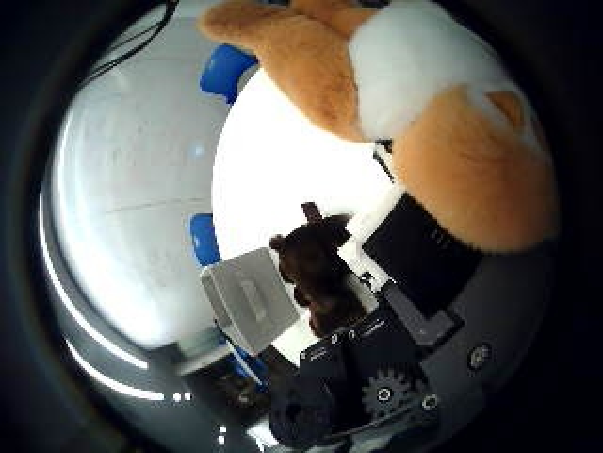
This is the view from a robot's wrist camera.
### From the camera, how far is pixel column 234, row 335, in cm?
36.5 cm

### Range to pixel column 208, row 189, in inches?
65.0 in

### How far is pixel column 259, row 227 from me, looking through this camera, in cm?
39.5 cm

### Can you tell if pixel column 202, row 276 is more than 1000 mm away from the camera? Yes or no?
no

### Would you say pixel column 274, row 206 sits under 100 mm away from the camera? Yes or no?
no

